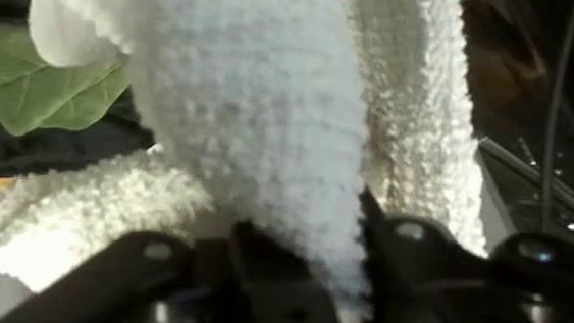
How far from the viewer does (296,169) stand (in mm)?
129

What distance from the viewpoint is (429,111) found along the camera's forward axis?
169 millimetres

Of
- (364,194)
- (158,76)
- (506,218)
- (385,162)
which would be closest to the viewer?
(158,76)

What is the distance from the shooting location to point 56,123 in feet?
1.297

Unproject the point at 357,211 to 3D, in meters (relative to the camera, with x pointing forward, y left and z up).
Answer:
(0.137, -0.012, -0.009)

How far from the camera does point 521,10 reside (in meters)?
0.293

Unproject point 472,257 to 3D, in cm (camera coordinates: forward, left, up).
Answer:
(13.1, -3.0, -1.5)

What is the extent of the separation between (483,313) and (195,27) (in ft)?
0.199

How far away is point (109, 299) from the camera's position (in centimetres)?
10.7

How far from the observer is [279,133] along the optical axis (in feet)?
0.418

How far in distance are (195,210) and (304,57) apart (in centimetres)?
3.5

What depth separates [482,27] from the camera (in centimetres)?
181.4

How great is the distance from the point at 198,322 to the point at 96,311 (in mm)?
23

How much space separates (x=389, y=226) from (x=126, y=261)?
49mm

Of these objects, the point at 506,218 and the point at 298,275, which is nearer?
the point at 298,275

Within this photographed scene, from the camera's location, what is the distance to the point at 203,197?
0.138m

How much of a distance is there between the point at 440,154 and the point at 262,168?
0.057 m

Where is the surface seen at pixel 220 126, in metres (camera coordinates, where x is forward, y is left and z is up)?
(0.126, 0.011, 0.006)

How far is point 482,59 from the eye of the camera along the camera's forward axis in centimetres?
183.4

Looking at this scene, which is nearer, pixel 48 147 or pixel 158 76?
pixel 158 76

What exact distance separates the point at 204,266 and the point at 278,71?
35mm

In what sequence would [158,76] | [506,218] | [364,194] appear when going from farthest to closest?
[506,218]
[364,194]
[158,76]
